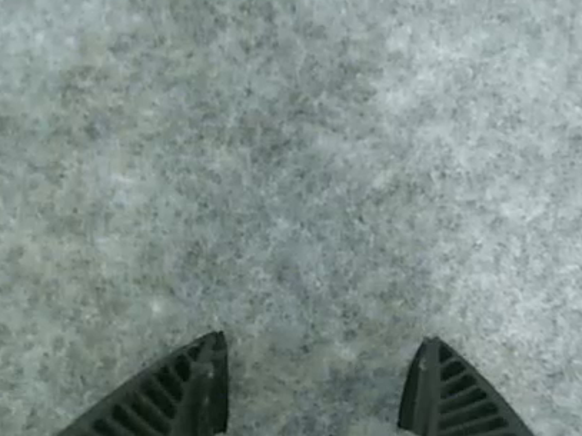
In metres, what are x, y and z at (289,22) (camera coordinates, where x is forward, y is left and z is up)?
(0.135, 0.000, 0.040)

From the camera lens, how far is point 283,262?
0.129 metres

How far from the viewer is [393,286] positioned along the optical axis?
13.3cm

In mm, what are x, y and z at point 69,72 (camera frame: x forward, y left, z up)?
(125, 43, 28)

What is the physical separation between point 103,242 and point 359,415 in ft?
0.200

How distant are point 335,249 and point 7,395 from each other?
6.8cm

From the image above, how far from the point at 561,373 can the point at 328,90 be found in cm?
7.8

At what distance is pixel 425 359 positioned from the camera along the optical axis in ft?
0.384

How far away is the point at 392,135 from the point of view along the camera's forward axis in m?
0.137

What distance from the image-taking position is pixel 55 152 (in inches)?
4.82

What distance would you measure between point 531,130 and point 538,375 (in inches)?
2.07

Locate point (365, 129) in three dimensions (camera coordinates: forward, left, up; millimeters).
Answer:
(136, -15, 18)

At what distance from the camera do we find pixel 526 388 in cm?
13.5

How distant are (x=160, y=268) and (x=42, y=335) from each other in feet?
0.081

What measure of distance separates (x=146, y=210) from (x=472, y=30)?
80 mm

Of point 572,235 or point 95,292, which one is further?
point 572,235

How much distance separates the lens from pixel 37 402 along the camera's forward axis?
0.116m

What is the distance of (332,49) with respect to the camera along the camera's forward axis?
0.448 feet

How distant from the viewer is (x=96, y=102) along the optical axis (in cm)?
12.5
